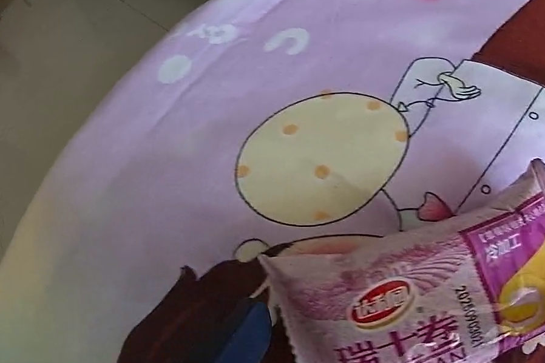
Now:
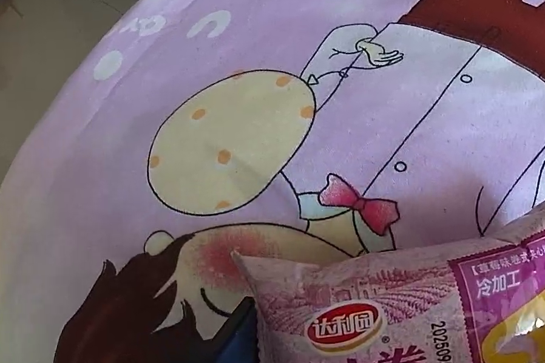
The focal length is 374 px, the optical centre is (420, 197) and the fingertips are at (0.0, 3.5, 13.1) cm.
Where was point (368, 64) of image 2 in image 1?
[450, 96]
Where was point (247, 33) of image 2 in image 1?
[328, 53]
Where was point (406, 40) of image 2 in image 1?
[480, 77]
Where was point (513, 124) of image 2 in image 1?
out of view
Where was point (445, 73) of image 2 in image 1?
[516, 109]
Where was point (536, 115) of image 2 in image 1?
out of view
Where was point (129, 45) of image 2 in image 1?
[198, 51]
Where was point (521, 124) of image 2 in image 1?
out of view
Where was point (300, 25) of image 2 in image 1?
[381, 52]
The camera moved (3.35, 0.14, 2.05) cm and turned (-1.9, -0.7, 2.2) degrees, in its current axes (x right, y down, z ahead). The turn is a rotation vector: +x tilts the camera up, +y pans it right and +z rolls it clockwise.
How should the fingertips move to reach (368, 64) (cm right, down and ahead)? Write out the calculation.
In image 1: (450, 96)
Lens distortion: small
Corrected for the turn = (450, 96) rotated by (1.9, 0.7, -2.2) degrees = (451, 81)
Shift in x = 451 − 368 = 83 px
Pixels from centre = 451 − 420 = 31 px
Depth = (focal length × move right − pixels from centre × move ahead) ÷ shift = (374 × 3.35 − 31 × 2.05) ÷ 83 = (1252.9 − 63.55) ÷ 83 = 1189.35 ÷ 83 = 14.3 cm
Right of the camera ≈ -2.1 cm
Down from the camera ≈ -5.4 cm
From the fingertips = (right, down, depth) − fingertips = (-2.1, -5.4, 14.3) − (0.0, 3.5, 13.1) = (-2.1, -8.9, 1.2) cm
Between the fingers? no
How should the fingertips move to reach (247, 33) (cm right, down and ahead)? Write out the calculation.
In image 1: (328, 53)
Lens distortion: too large to triangulate
Estimated depth ≈ 14.3 cm
Right of the camera ≈ -7.8 cm
Down from the camera ≈ -7.4 cm
From the fingertips = (right, down, depth) − fingertips = (-7.8, -7.4, 14.3) − (0.0, 3.5, 13.1) = (-7.8, -10.9, 1.2) cm
Between the fingers? no
